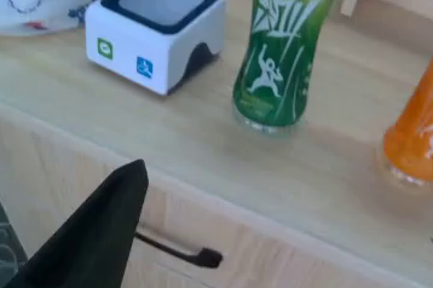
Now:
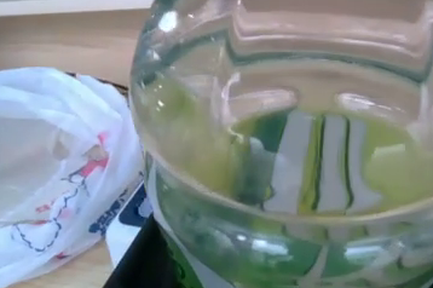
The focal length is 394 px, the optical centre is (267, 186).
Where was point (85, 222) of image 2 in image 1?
[67, 3]
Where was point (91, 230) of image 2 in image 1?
[70, 14]
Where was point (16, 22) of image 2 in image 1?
out of view
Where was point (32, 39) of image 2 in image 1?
out of view
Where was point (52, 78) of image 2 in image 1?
out of view
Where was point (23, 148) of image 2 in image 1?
out of view
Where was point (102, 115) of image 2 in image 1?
out of view
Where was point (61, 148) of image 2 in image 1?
out of view
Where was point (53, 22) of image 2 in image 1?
out of view
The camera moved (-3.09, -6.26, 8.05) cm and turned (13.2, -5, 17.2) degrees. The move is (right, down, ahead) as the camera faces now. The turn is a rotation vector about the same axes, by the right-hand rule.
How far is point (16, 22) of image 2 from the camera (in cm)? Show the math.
In image 1: out of view, so can't triangulate
Depth by eye ≈ 67.7 cm
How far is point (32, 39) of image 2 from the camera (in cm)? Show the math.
In image 1: out of view, so can't triangulate
Depth by eye ≈ 69.3 cm
